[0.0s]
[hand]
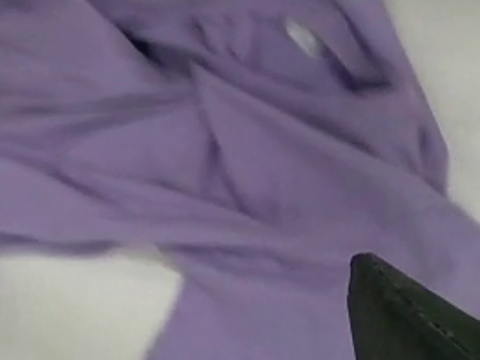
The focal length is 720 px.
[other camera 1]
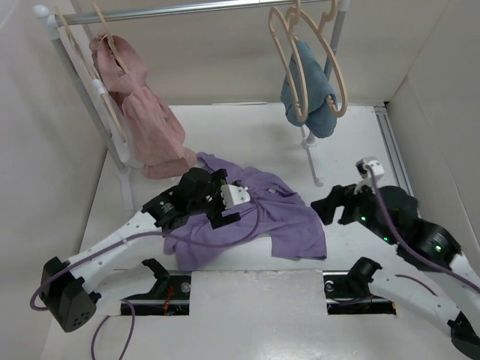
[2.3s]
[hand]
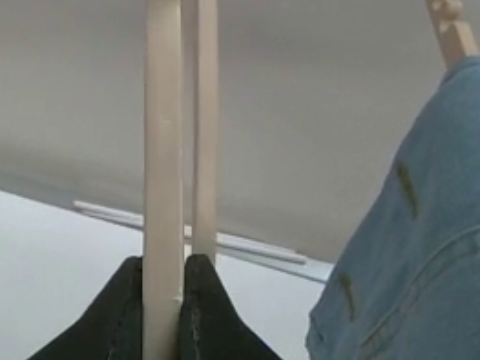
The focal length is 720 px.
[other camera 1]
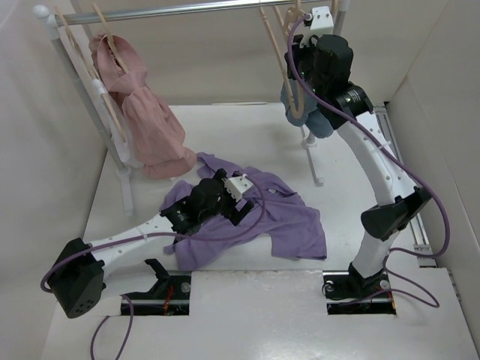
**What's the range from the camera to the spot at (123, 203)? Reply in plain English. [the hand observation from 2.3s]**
73.4 cm.

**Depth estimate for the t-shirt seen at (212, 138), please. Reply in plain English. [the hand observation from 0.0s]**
44.9 cm or so.

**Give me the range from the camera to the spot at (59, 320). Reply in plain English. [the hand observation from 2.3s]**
The depth is 64.2 cm.

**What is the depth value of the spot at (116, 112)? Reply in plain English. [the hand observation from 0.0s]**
I'd say 47.0 cm.

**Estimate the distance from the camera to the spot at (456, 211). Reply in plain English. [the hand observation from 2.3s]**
That's 26.1 cm.

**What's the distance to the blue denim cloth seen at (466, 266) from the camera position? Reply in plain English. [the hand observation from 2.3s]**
Depth: 24.6 cm.

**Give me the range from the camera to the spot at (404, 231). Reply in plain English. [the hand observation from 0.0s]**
The depth is 39.0 cm.

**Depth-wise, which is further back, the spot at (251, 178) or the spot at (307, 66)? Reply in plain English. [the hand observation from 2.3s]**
I'd go with the spot at (251, 178).

